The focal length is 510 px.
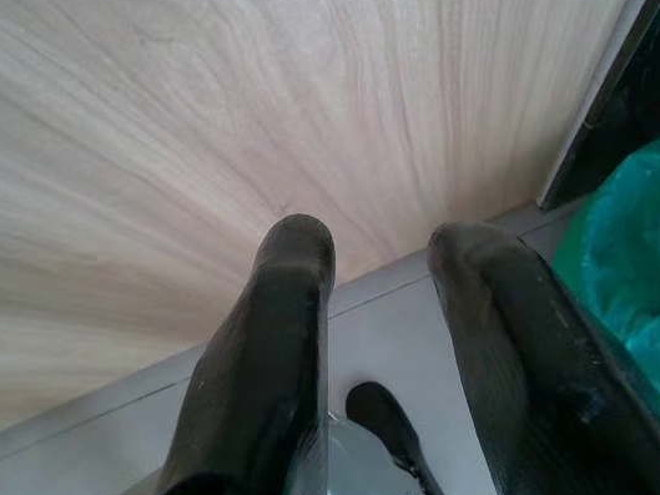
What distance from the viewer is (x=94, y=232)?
12.54 inches

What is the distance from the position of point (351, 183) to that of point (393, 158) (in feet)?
0.12

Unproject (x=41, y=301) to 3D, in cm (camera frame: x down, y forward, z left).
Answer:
(4.0, 38.2, 21.5)

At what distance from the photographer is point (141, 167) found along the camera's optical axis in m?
0.28

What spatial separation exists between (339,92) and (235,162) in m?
0.07

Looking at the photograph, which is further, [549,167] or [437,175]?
[549,167]

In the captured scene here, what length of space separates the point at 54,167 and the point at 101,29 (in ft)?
0.29

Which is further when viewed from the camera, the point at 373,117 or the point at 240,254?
the point at 240,254

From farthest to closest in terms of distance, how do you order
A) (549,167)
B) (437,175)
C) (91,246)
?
(549,167), (437,175), (91,246)

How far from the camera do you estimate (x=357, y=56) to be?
0.837ft

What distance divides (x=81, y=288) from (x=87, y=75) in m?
0.22

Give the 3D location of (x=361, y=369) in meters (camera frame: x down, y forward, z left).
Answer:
(0.159, 0.664, -0.041)

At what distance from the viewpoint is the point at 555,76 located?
33.7cm

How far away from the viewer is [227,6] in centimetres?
20.4

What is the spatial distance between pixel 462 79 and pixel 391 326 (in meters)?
0.42

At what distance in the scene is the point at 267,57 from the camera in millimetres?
236

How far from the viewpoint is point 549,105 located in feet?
1.22

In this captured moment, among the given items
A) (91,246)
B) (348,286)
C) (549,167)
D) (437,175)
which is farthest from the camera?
(348,286)

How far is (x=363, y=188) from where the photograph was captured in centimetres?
38.7

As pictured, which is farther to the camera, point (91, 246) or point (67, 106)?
point (91, 246)

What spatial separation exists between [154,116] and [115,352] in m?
0.37

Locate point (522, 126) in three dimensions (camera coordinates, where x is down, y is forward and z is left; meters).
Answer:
(-0.093, 0.385, -0.148)

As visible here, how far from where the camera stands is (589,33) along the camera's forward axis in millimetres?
303
